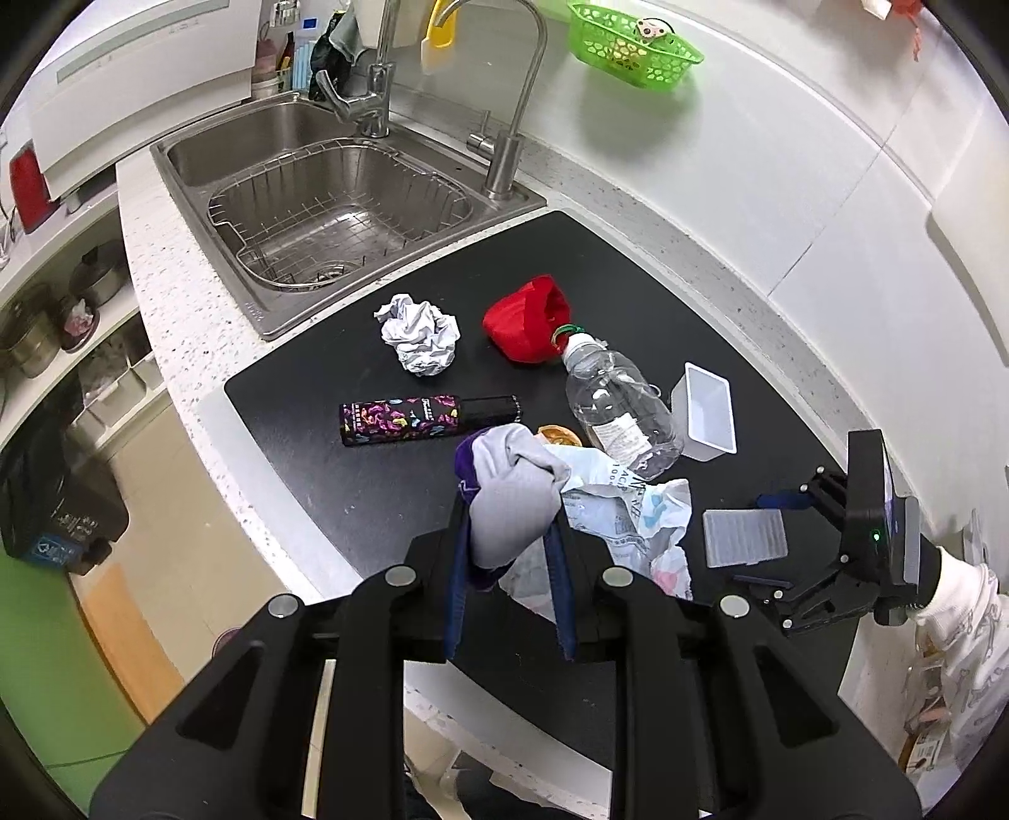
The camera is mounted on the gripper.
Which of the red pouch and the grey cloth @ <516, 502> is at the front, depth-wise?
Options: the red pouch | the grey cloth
the grey cloth
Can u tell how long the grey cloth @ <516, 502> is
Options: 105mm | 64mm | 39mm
39mm
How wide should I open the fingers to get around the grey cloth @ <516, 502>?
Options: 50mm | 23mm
23mm
